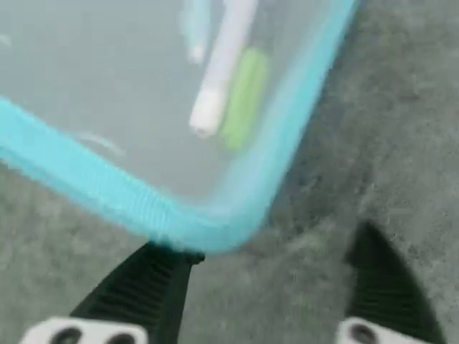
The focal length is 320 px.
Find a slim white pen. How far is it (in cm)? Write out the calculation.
Position in the image: (208, 111)
Endpoints: (208, 62), (234, 70)
Span in pixels = sqrt((234 - 208)^2 + (70 - 62)^2) = 27 px
Physical span ≈ 1.3 cm
Depth = focal length * physical span / span in pixels = 320 * 1.3 / 27 = 15.4 cm
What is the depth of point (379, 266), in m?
0.09
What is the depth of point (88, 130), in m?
0.15
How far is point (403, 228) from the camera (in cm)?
20.6
